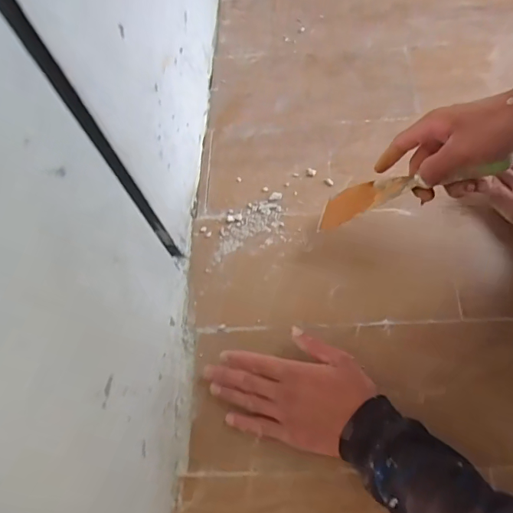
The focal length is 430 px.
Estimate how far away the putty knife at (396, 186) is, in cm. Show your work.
Opposite edges: (319, 221), (512, 157)
Actual span across the line of sight ≈ 21.3 cm
Apparent span = √((512 - 319)² + (221 - 157)²) = 203 px
Depth = focal length · actual span / apparent span = 430 · 21.3 / 203 = 45.1 cm
